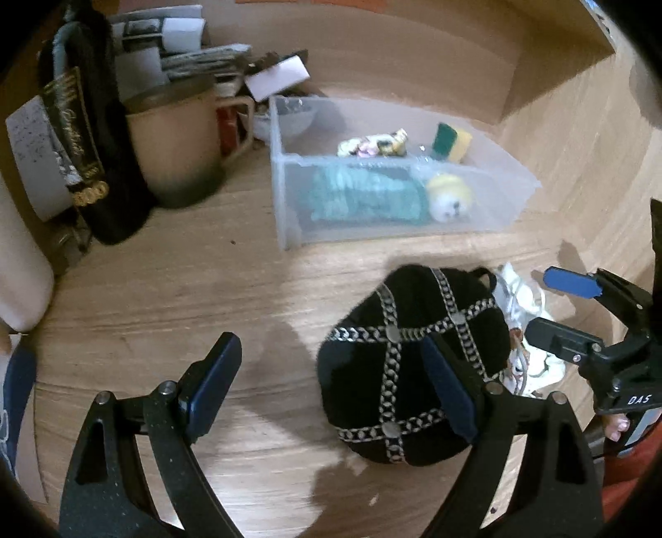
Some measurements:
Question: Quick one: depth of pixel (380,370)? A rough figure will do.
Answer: Roughly 108 mm.

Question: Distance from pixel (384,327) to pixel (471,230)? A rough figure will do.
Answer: Roughly 166 mm.

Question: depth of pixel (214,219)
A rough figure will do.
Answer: Roughly 204 mm.

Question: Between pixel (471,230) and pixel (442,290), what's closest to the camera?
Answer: Pixel (442,290).

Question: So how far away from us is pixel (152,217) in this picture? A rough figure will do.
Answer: Roughly 200 mm.

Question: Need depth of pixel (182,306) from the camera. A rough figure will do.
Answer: Roughly 149 mm.

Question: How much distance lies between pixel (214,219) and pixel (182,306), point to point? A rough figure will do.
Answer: Roughly 87 mm.

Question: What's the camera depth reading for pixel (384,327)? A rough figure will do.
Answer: Roughly 122 mm.

